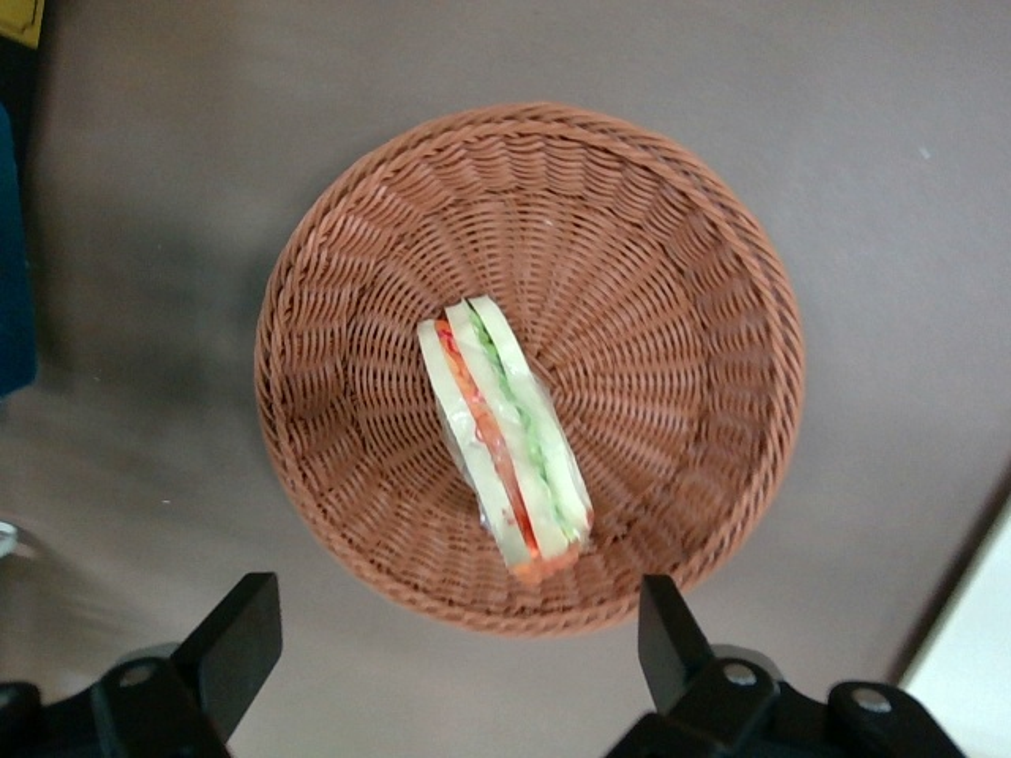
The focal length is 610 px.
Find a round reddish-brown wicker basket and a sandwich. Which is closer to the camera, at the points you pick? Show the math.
Round reddish-brown wicker basket: at (664, 267), depth ~ 34.7 cm
Sandwich: at (506, 450), depth ~ 29.4 cm
Comparison: 29.4 < 34.7
Closer: sandwich
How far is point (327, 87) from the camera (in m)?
0.35
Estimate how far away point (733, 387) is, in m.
0.34
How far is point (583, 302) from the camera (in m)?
0.35
